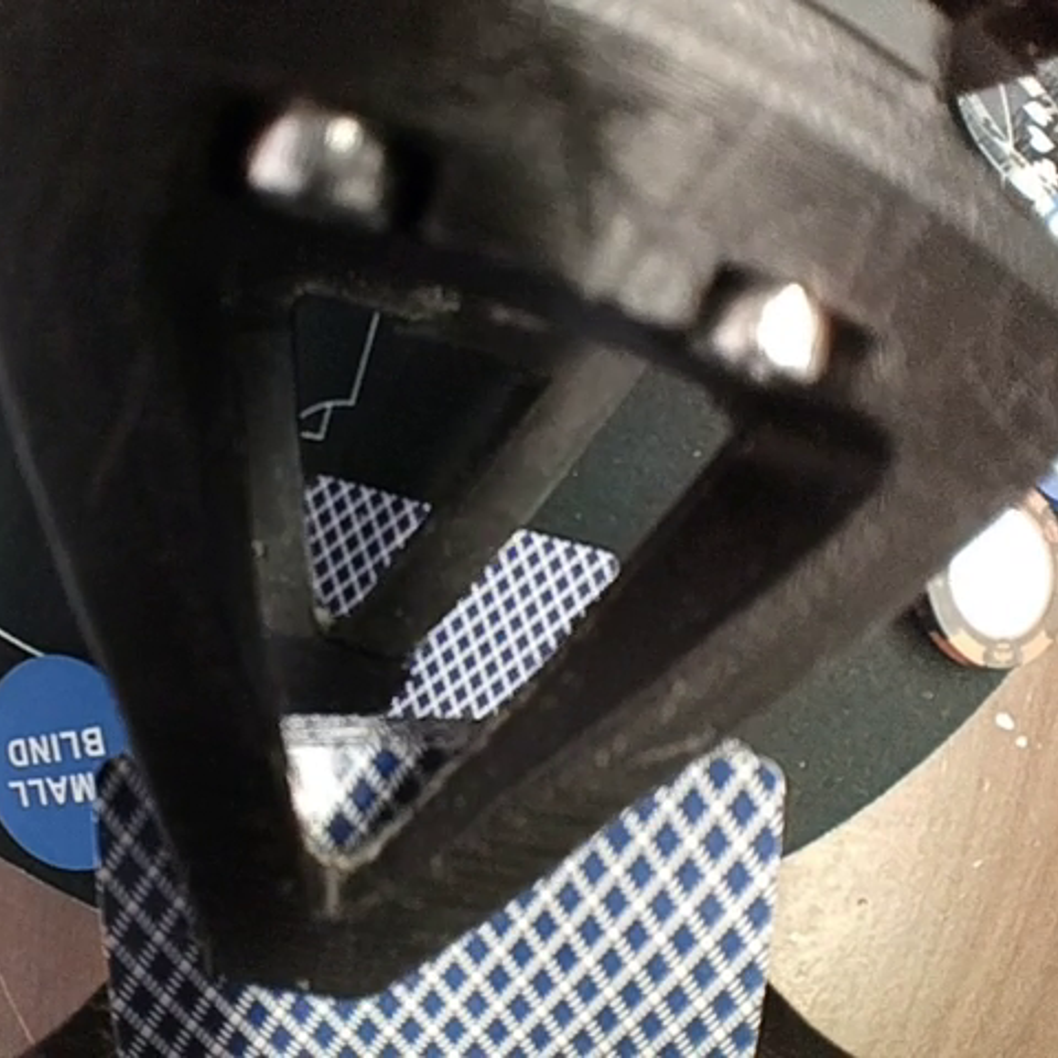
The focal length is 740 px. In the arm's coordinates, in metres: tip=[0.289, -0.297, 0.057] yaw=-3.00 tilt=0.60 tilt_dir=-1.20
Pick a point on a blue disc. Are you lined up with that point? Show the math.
Blue disc: pixel (49, 728)
Where the gripper would land if lowered straight down: (437, 935)
Offset right in the picture ≈ -0.093 m
Offset up in the picture ≈ 0.021 m
Picture right, in the arm's axes = (cos(yaw), sin(yaw)) = (cos(-3.00), sin(-3.00)) = (-0.990, -0.141)
Picture up, in the arm's axes = (-sin(yaw), cos(yaw)) = (0.141, -0.990)
Move = offset right × picture right + offset up × picture up = -0.093 × (-0.990, -0.141) + 0.021 × (0.141, -0.990) = (0.095, -0.008) m
New position = tip + move = (0.289, -0.297) + (0.095, -0.008) = (0.384, -0.305) m
Length of the move = √(0.095² + (-0.008)²) = 0.095 m
Lined up (within 0.02 m)? 0.095 ≥ 0.02, so no
